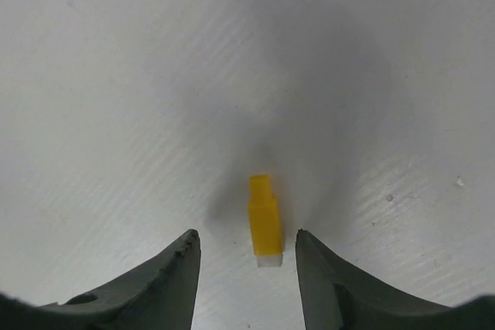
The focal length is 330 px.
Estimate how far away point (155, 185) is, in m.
0.159
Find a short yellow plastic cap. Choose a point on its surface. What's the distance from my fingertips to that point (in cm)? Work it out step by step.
Where the fingertips would meet: pixel (248, 236), depth ~ 14.9 cm
Short yellow plastic cap: pixel (265, 222), depth ~ 14.4 cm
Ahead = object depth - fingertip depth = 14.4 - 14.9 = -0.5 cm
Right of the fingertips ~ 0.7 cm
Down from the fingertips ~ -0.7 cm
Distance = sqrt(ahead**2 + right**2 + down**2) = sqrt((-0.5)**2 + 0.7**2 + (-0.7)**2) = 1.1 cm
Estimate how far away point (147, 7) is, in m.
0.133
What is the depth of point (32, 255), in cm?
18.9
